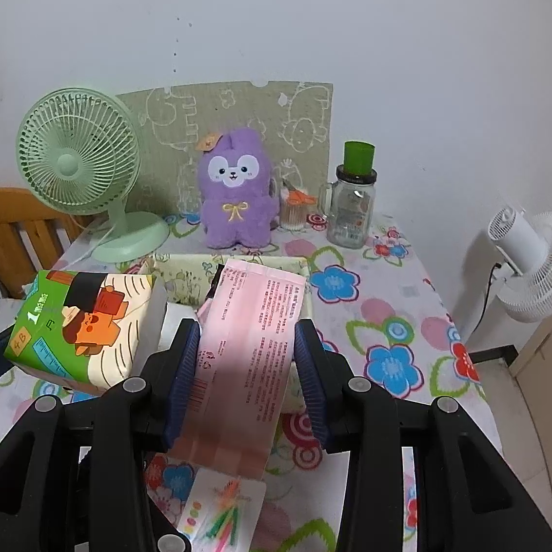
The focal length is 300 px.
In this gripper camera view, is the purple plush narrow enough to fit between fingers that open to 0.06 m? No.
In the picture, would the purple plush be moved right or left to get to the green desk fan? Left.
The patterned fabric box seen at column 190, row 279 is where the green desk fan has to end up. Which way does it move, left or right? Right.
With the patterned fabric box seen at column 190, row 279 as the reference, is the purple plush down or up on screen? Up.
